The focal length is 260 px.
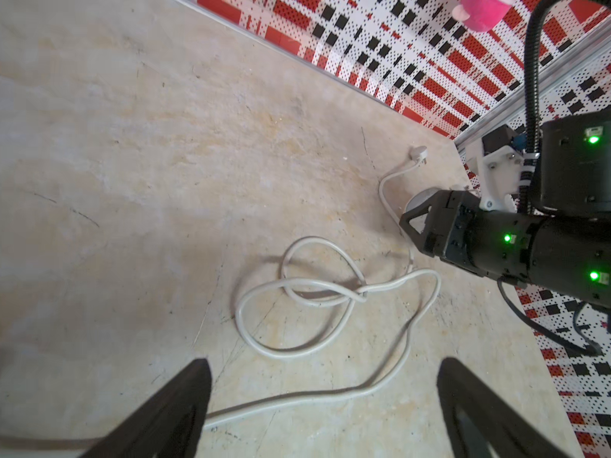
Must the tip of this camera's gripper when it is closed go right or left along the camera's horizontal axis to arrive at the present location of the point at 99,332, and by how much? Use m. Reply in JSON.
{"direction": "left", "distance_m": 0.156}

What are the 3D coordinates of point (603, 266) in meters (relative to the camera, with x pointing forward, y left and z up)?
(0.150, -0.190, -0.022)

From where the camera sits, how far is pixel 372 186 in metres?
0.431

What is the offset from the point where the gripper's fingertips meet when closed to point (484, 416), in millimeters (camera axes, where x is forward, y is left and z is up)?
(-29, -41, 2)

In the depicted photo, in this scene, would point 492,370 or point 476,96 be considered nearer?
point 492,370

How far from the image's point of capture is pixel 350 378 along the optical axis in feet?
0.901

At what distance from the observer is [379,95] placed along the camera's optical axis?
0.605m

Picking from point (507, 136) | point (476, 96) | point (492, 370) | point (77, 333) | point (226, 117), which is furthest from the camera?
point (476, 96)

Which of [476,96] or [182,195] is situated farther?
[476,96]

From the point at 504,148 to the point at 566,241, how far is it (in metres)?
0.117

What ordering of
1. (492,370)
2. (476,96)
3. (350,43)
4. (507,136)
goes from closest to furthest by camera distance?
(507,136) → (492,370) → (350,43) → (476,96)

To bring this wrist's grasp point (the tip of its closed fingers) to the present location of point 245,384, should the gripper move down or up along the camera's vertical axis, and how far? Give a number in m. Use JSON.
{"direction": "down", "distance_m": 0.077}

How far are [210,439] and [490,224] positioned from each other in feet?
0.947

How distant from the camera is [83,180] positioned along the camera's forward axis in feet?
0.769

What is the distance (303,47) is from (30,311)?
541 mm

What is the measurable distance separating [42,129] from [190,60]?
18.5 cm

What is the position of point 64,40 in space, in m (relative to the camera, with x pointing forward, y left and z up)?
(0.278, 0.244, 0.180)

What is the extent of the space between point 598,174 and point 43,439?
36.9 cm

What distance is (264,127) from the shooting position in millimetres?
363

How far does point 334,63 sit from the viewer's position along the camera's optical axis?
54.5 cm

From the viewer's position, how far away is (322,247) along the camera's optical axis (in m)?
0.328

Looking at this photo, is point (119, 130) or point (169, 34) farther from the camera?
point (169, 34)

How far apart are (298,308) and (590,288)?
0.766 feet

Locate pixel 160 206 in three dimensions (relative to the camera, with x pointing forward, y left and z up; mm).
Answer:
(255, 137, 20)

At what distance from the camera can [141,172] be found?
26.0 centimetres

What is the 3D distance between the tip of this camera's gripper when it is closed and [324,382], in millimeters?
191

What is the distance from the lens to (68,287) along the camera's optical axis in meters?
0.202
